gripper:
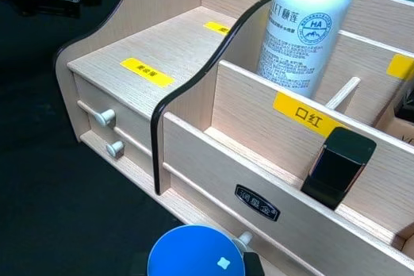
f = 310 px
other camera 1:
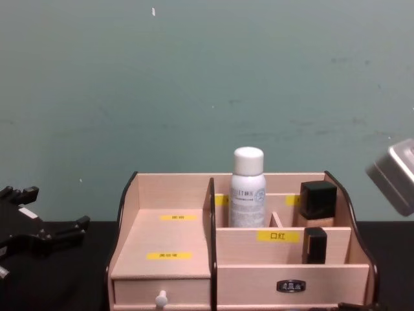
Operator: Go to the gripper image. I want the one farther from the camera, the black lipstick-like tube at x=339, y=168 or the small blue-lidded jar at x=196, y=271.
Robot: The small blue-lidded jar, it's more distant.
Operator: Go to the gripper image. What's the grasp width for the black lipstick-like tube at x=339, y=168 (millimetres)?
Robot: It measures about 18 mm.
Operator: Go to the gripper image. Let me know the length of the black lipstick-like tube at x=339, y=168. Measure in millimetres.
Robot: It's about 38 mm long.
